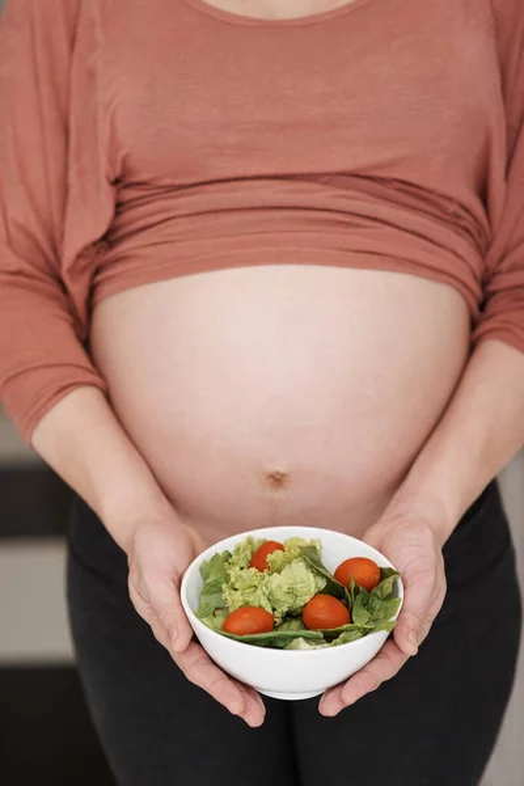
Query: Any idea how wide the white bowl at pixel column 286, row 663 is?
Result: 5.4 inches
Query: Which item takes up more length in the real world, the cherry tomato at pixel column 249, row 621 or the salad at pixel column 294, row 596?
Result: the salad
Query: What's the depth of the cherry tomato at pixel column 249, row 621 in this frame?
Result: 37.2 inches
